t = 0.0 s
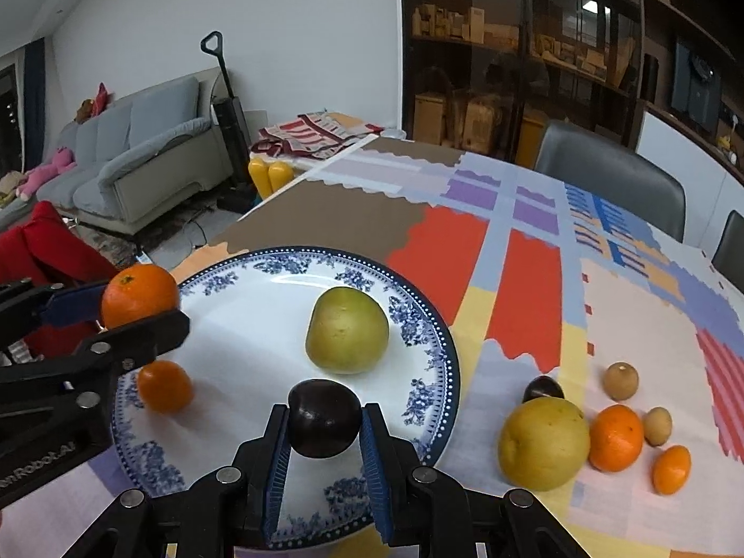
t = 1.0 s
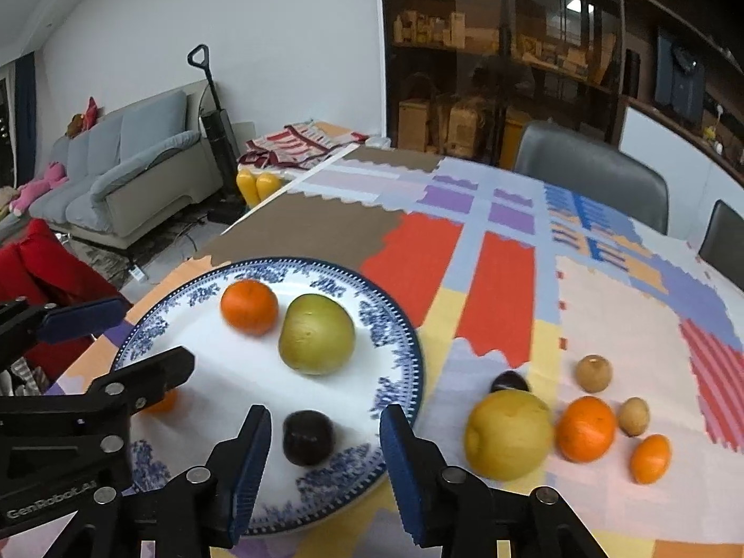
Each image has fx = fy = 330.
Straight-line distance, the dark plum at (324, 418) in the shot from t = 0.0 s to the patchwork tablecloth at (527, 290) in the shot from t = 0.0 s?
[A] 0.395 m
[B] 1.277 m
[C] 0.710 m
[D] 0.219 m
D
